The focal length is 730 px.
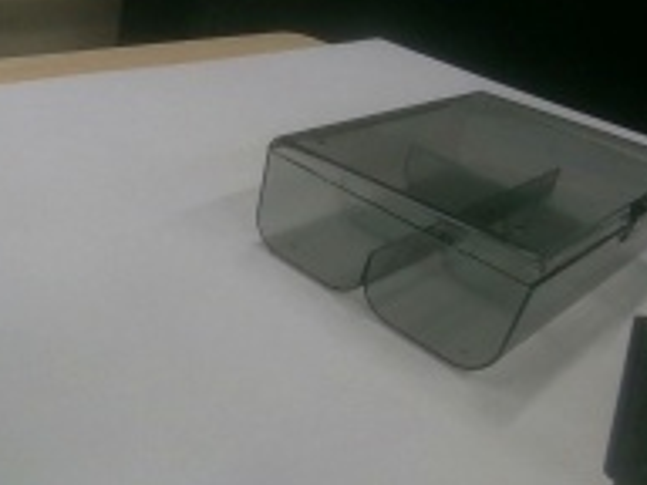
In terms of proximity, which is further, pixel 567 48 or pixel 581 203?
pixel 567 48

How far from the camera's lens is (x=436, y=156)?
0.36 m

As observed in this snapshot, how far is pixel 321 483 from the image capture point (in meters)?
0.21

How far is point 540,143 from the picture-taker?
391 mm

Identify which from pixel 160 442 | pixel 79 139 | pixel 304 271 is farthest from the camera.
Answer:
pixel 79 139

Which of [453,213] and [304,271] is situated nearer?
[453,213]

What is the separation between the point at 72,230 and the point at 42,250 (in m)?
0.02

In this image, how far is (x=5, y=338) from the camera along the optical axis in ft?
0.77

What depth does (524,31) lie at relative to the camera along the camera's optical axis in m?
0.85

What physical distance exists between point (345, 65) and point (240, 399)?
42.7 centimetres

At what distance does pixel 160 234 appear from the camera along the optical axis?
0.32 m

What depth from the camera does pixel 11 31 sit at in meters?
1.66

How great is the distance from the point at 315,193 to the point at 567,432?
0.13 m

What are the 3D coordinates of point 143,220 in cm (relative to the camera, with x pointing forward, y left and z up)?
(32.7, 8.2, 1.0)

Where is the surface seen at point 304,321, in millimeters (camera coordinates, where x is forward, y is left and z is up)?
(285, 8, -31)

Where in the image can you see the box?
[470, 207]

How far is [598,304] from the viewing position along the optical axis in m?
0.36

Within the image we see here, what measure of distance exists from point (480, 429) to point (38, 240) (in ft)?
0.61
